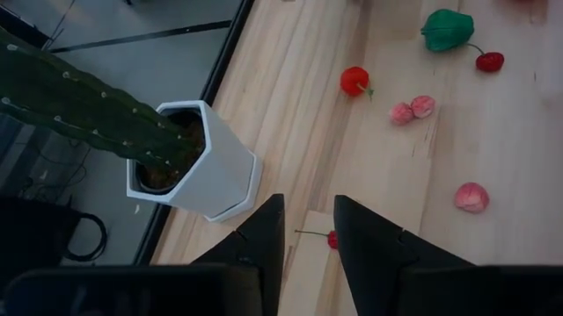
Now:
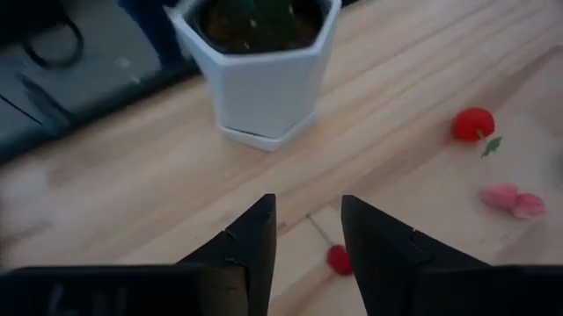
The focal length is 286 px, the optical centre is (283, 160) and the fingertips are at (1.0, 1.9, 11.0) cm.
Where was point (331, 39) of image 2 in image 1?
[217, 124]
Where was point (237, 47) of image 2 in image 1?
[174, 178]
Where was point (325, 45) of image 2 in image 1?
[212, 138]
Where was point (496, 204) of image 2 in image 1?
[402, 122]
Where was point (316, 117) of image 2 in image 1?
[261, 161]
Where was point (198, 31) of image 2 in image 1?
[144, 189]
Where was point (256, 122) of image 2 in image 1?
[224, 200]
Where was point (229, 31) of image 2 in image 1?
[162, 172]
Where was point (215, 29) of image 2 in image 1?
[156, 175]
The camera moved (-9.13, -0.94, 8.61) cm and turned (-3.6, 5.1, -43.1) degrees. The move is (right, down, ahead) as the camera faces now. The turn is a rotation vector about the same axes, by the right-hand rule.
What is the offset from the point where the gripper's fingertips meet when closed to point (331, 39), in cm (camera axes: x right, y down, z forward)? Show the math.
In image 1: (217, 124)
Lens distortion: small
With the camera's turn undone = (217, 124) rotated by (3.6, -5.1, 43.1) degrees = (242, 60)
Shift in x = 242 - 331 = -89 px
Pixels from centre = 242 - 283 = -41 px
Depth = (focal length * move right - pixels from centre * move ahead) / shift = (286 * (-9.13) - (-41) * 8.61) / (-89) = (-2611.18 - (-353.01)) / (-89) = -2258.17 / (-89) = 25.4 cm
Right of the camera: about 4.3 cm
Down from the camera: about -10.9 cm
From the fingertips = (right, down, depth) - fingertips = (4.3, -10.9, 25.4) - (1.0, 1.9, 11.0) = (3.3, -12.8, 14.4) cm
Between the fingers? no
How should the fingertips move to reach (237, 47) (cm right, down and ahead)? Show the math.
In image 1: (174, 178)
Lens distortion: small
With the camera's turn undone = (174, 178) rotated by (3.6, -5.1, 43.1) degrees = (170, 70)
Shift in x = 170 - 237 = -67 px
Pixels from centre = 170 - 283 = -113 px
Depth = (focal length * move right - pixels from centre * move ahead) / shift = (286 * (-9.13) - (-113) * 8.61) / (-67) = (-2611.18 - (-972.93)) / (-67) = -1638.25 / (-67) = 24.5 cm
Right of the camera = (x - centre x) * depth / focal length = (237 - 283) * 24.5 / 286 = -3.9 cm
Down from the camera = (y - centre y) * depth / focal length = (47 - 160) * 24.5 / 286 = -9.7 cm
From the fingertips = (right, down, depth) - fingertips = (-3.9, -9.7, 24.5) - (1.0, 1.9, 11.0) = (-4.9, -11.6, 13.5) cm
Between the fingers? no
